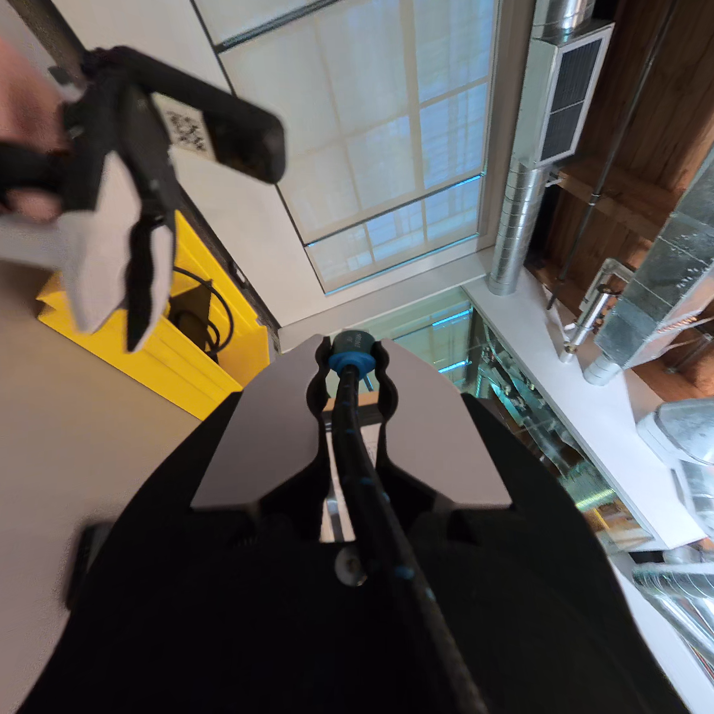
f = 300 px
Is the separation between the surface at [380, 395] and the camera under 0.06 metres?
no
For the log: distance between the surface at [380, 395] and the surface at [568, 460], in meters?
4.76 metres
In this picture, how far from the camera is the surface at [559, 226], in meters?
3.25 metres
How much more distant than the surface at [286, 380] is the surface at [646, 218], in meters?
1.98 metres
